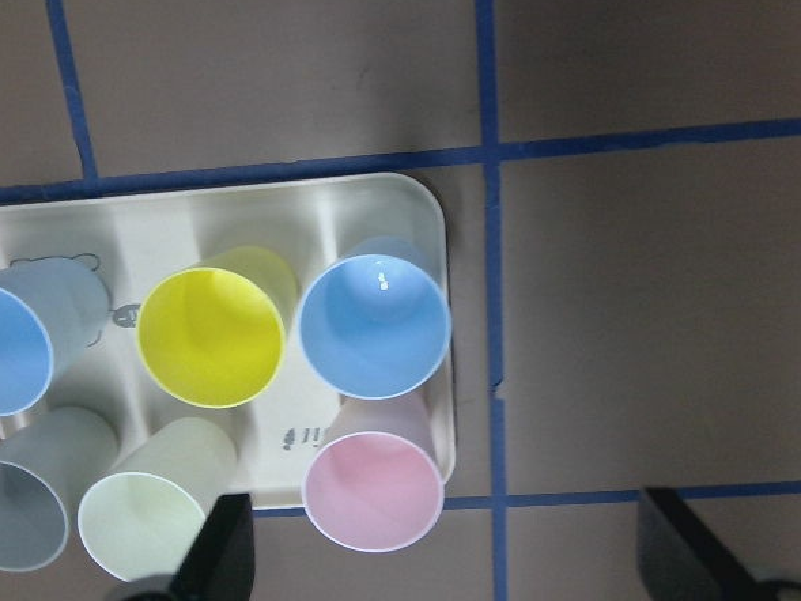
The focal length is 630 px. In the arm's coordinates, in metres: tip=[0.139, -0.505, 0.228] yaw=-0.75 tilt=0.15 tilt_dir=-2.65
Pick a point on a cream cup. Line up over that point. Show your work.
Cream cup: pixel (159, 511)
Going straight down, the gripper lands at: (434, 308)
Gap right in the picture ≈ -0.160 m
Gap up in the picture ≈ -0.126 m
Picture right, in the arm's axes = (cos(yaw), sin(yaw)) = (cos(-0.75), sin(-0.75)) = (0.732, -0.682)
Picture up, in the arm's axes = (-sin(yaw), cos(yaw)) = (0.682, 0.732)
Move = gap right · picture right + gap up · picture up = -0.160 · (0.732, -0.682) + (-0.126) · (0.682, 0.732) = (-0.203, 0.017) m
Target = tip + move = (0.139, -0.505) + (-0.203, 0.017) = (-0.064, -0.488) m
Distance to move = √((-0.203)² + 0.017²) = 0.204 m
Lined up before the move (within 0.02 m)? 0.204 ≥ 0.02, so no
